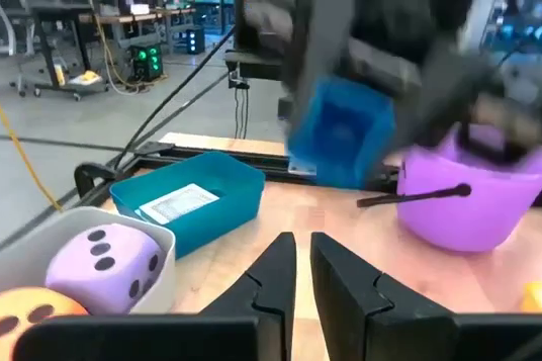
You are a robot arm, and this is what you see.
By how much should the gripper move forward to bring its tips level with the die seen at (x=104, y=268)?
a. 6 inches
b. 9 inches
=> a. 6 inches
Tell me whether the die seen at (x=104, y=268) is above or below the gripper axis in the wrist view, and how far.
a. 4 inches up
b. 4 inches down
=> b. 4 inches down
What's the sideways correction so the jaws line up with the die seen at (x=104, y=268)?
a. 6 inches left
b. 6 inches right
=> a. 6 inches left
